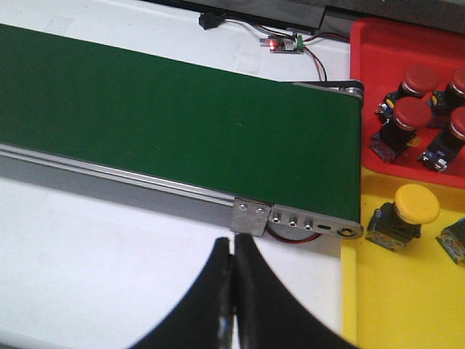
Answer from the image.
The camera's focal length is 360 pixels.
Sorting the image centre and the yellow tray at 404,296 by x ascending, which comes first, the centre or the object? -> the centre
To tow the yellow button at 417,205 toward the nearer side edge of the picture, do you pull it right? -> yes
